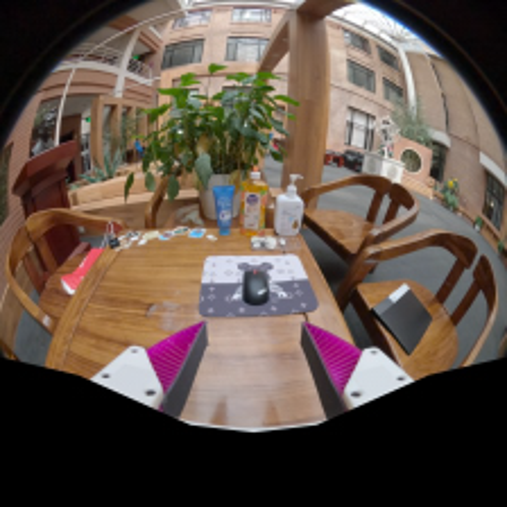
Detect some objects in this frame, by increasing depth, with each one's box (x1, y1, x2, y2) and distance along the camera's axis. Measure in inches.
black computer mouse: [242, 269, 269, 306]; 16.6 in
gray mouse pad: [199, 254, 317, 317]; 17.1 in
black notebook: [371, 283, 432, 355]; 21.4 in
yellow liquid bottle: [240, 167, 269, 235]; 21.8 in
blue tube: [213, 186, 235, 235]; 22.7 in
white pump bottle: [274, 174, 303, 235]; 23.2 in
wooden chair: [301, 174, 419, 265]; 41.4 in
wooden chair: [145, 174, 276, 229]; 63.5 in

